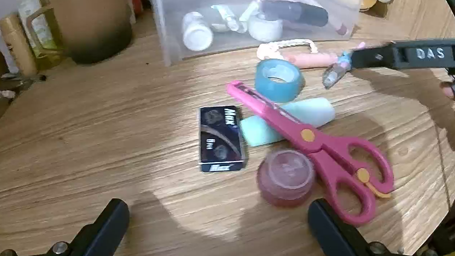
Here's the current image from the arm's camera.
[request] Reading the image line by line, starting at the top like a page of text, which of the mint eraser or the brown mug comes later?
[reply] the mint eraser
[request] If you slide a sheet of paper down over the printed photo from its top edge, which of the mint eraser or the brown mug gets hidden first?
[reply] the brown mug
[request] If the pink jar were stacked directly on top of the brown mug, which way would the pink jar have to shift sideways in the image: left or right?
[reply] left
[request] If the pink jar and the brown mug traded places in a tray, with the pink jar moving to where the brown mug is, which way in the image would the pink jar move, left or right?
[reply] left
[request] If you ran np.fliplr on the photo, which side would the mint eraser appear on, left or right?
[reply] left
